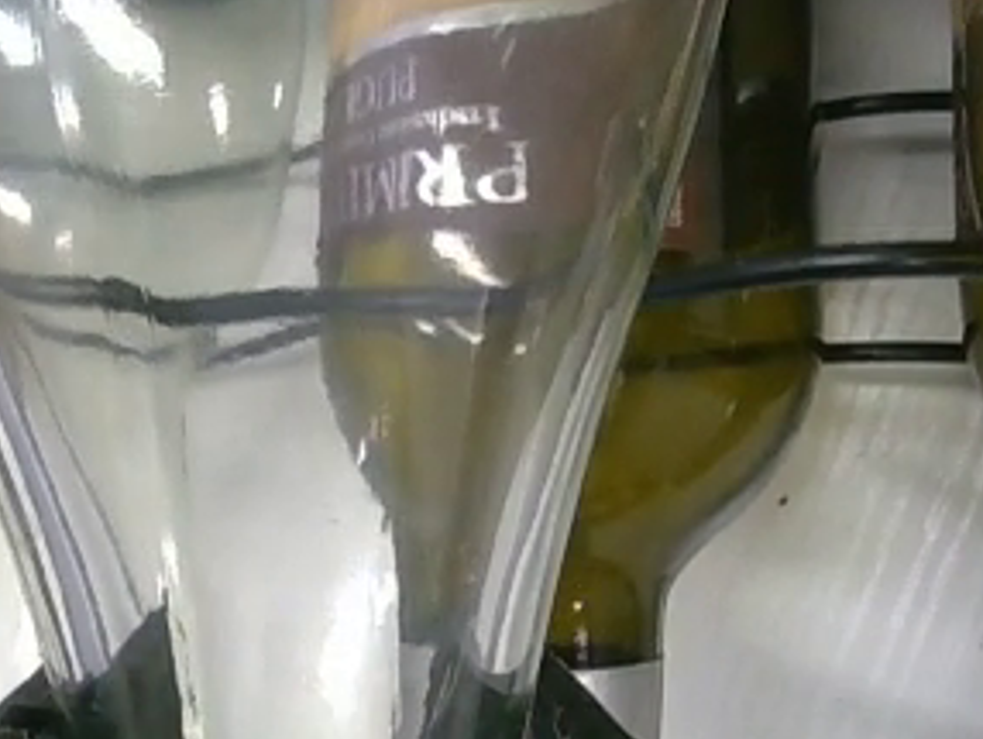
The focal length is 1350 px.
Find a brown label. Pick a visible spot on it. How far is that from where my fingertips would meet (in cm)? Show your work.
Where the fingertips would meet: at (314, 664), depth: about 14.9 cm
Brown label: at (510, 115), depth: about 10.1 cm
Forward = object depth - fingertip depth = 10.1 - 14.9 = -4.8 cm
Right of the fingertips: about 1.7 cm
Down from the fingertips: about -4.7 cm
Total distance = sqrt(forward^2 + right^2 + down^2) = sqrt((-4.8)^2 + 1.7^2 + (-4.7)^2) = 6.9 cm
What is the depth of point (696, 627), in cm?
24.1
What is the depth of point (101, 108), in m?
0.10
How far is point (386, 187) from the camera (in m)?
0.10
